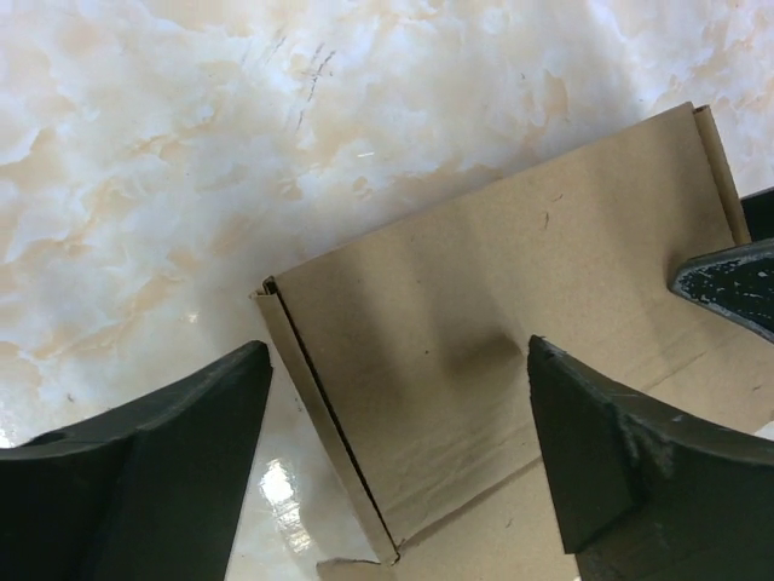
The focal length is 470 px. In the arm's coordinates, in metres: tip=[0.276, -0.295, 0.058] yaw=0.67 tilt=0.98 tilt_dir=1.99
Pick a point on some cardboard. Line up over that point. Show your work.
Cardboard: at (402, 329)
Going straight down, the gripper lands at: (396, 352)
Error right in the picture ≈ -0.001 m
Error up in the picture ≈ 0.007 m
Picture right, in the arm's axes = (cos(yaw), sin(yaw)) = (cos(0.67), sin(0.67)) = (0.784, 0.621)
Picture up, in the arm's axes = (-sin(yaw), cos(yaw)) = (-0.621, 0.784)
Move = error right × picture right + error up × picture up = -0.001 × (0.784, 0.621) + 0.007 × (-0.621, 0.784) = (-0.005, 0.005) m
Goal = tip + move = (0.276, -0.295) + (-0.005, 0.005) = (0.271, -0.290) m
Length of the move = √((-0.005)² + 0.005²) = 0.007 m
Lined up before the move (within 0.02 m)? 0.007 < 0.02, so yes
